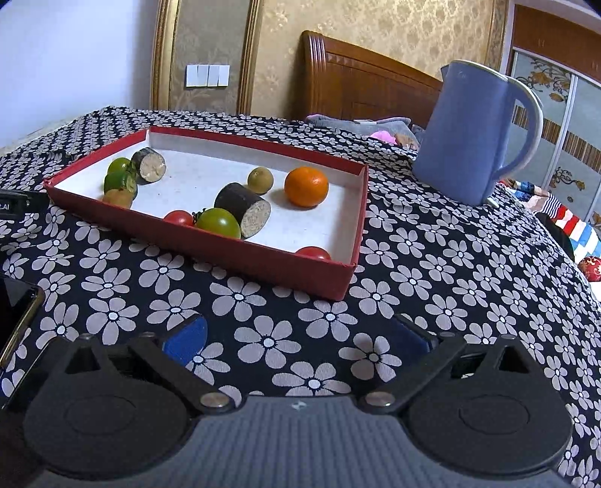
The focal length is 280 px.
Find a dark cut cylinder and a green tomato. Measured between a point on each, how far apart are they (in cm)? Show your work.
Dark cut cylinder: at (251, 210), depth ≈ 20.6 cm
Green tomato: at (218, 221), depth ≈ 18.6 cm
Gap in the image plane ≈ 2.2 cm
Depth gap = 20.6 − 18.6 = 2.0 cm
Straight-line distance = √(gap in the image plane² + depth gap²) = √(2.2² + 2.0²) = 3.0 cm
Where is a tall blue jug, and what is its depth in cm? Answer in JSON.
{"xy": [460, 160], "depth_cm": 36.7}
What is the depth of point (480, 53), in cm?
160.7
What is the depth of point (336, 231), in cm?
25.0
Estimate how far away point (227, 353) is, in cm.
13.7
